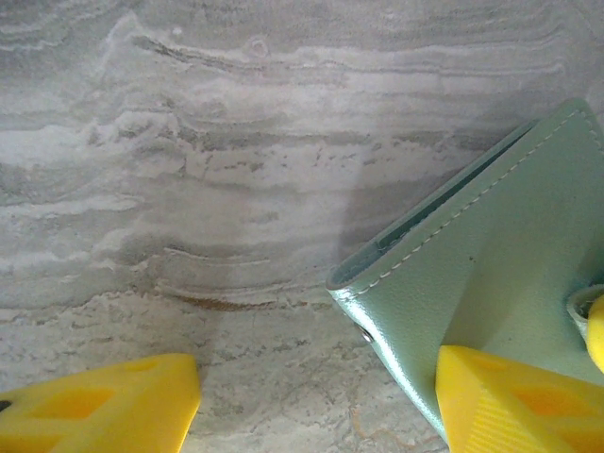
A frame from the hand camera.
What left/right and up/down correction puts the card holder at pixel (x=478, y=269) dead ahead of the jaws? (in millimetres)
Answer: Right 40 millimeters / up 25 millimeters
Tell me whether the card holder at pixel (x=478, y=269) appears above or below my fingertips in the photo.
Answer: Above
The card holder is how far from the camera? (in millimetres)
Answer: 87 millimeters
